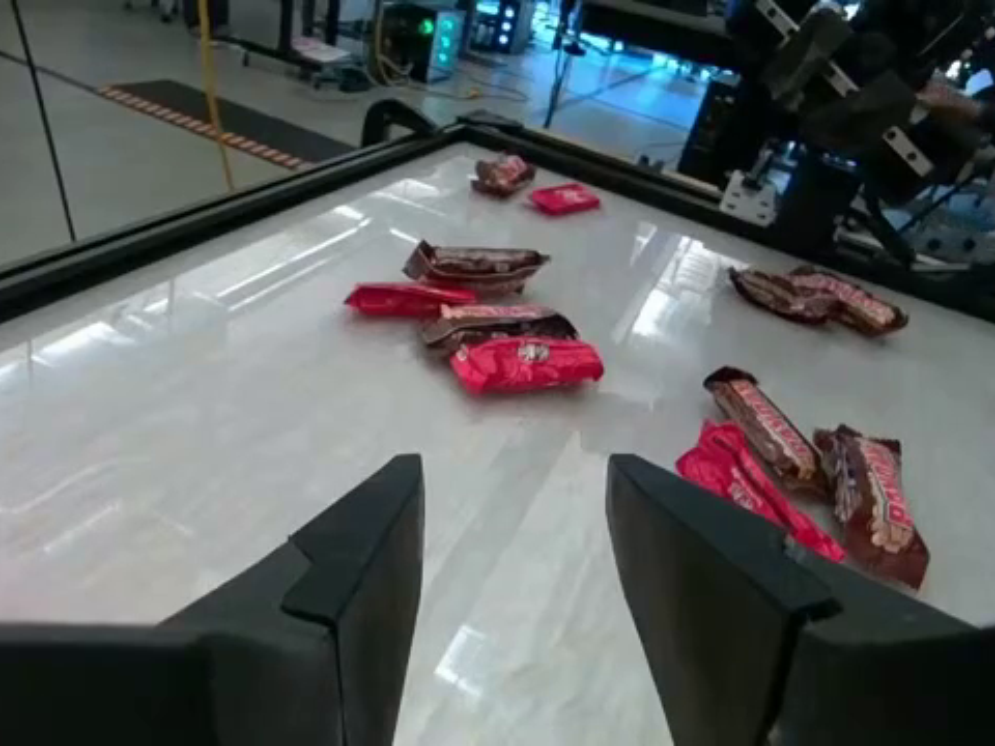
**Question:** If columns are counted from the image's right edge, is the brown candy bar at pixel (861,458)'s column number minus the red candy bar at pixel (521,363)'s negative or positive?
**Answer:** negative

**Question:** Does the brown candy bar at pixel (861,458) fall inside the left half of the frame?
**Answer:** no

